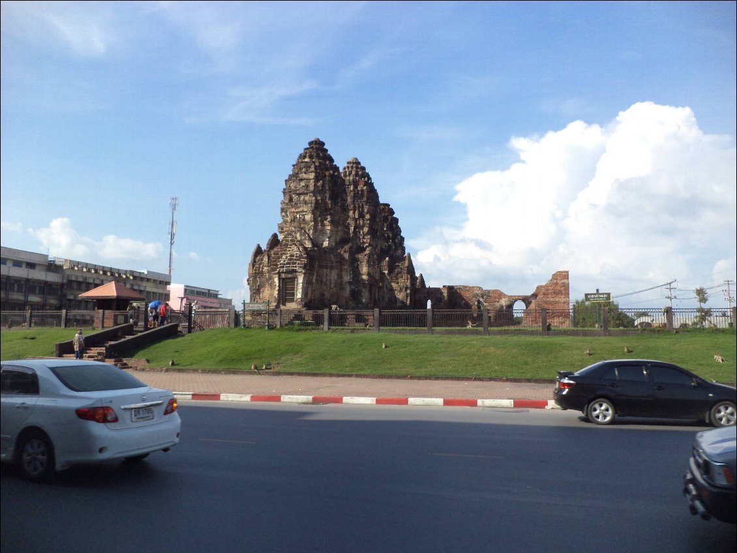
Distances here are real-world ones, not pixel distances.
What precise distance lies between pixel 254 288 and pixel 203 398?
19885 millimetres

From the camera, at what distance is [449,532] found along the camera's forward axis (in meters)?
4.20

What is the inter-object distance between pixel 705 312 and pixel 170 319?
25.8 metres

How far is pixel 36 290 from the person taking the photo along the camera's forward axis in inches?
122

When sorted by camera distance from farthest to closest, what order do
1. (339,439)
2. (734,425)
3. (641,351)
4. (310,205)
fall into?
(310,205) > (641,351) > (339,439) > (734,425)

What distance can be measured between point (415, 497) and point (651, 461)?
3.04m

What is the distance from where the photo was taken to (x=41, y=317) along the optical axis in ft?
21.7

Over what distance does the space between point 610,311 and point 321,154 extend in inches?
872

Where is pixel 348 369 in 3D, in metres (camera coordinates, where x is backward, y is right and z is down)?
(-18.61, -0.67, 3.14)

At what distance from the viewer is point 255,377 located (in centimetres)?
1806

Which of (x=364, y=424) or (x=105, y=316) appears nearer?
(x=364, y=424)

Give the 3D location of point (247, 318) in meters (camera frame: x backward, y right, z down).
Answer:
(-28.09, -6.15, 2.16)

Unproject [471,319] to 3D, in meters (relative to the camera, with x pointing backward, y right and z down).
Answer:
(-29.56, 5.53, 2.30)

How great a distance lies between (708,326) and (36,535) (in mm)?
8365

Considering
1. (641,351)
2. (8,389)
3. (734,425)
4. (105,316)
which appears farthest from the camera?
(105,316)

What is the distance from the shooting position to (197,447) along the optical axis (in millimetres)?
7391

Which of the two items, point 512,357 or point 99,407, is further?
point 512,357

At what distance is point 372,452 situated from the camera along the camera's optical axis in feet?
23.2

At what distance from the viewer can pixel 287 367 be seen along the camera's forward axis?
1942 cm

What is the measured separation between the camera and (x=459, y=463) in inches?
252

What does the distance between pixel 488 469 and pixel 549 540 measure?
207 cm

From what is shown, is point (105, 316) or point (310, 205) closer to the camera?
point (105, 316)

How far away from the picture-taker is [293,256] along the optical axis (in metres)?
32.1
